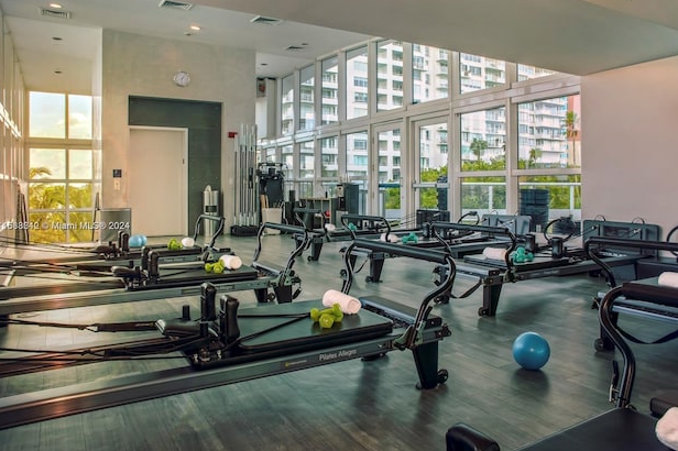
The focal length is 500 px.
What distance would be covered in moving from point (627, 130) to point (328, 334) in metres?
5.24

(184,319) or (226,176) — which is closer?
(184,319)

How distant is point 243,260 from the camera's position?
708cm

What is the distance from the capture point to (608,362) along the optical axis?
292 cm

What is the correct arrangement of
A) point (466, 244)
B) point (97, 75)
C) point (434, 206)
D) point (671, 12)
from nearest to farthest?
point (671, 12) < point (466, 244) < point (434, 206) < point (97, 75)

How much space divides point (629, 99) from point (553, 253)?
242 cm

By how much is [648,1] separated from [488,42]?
1.30 meters

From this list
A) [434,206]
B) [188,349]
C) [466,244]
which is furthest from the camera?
[434,206]

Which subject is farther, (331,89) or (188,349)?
(331,89)

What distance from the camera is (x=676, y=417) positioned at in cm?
138

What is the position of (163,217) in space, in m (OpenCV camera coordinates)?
(-3.87, -0.18, 11.13)

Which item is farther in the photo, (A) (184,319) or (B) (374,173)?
(B) (374,173)

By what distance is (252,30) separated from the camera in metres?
9.66

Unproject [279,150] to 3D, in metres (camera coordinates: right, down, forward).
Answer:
(-1.64, -2.06, 13.79)

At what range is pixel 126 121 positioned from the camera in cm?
997

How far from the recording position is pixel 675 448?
1326mm

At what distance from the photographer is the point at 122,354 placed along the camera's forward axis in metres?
2.06

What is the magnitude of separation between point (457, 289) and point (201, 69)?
8104 millimetres

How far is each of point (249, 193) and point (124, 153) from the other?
2.67 metres

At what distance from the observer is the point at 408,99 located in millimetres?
9281

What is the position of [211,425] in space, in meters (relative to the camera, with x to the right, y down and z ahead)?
(-0.54, 0.85, 2.14)

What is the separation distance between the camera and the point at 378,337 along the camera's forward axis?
2.31 meters

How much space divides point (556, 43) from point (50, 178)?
12.1 m
